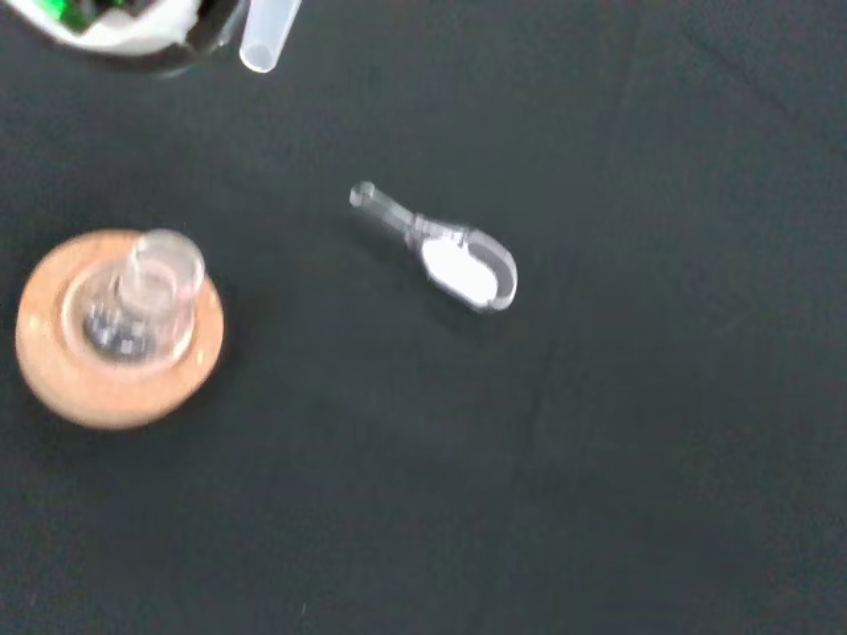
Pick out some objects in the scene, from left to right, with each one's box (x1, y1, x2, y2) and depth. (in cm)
- round wooden coaster: [16, 230, 224, 430]; 31.8 cm
- glass flask: [61, 230, 205, 378]; 31.0 cm
- clear spoon: [349, 181, 517, 312]; 45.7 cm
- white powder: [421, 238, 498, 308]; 45.2 cm

